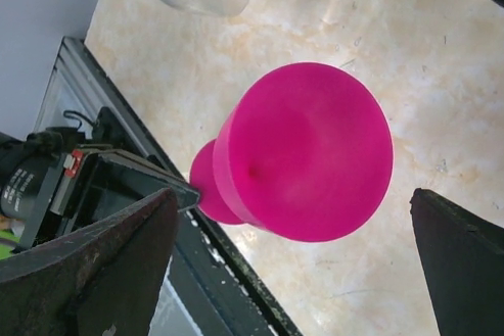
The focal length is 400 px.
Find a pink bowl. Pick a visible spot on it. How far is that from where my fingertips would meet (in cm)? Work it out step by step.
Where the fingertips would meet: at (296, 196), depth ≈ 14.9 cm
Pink bowl: at (303, 149), depth ≈ 19.0 cm
Ahead = object depth - fingertip depth = 19.0 - 14.9 = 4.1 cm
Right of the fingertips ≈ 0.2 cm
Down from the fingertips ≈ -1.7 cm
Straight-line distance = sqrt(ahead^2 + right^2 + down^2) = sqrt(4.1^2 + 0.2^2 + (-1.7)^2) = 4.4 cm
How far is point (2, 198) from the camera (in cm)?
29.6
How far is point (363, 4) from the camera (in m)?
0.415
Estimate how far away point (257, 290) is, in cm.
53.4
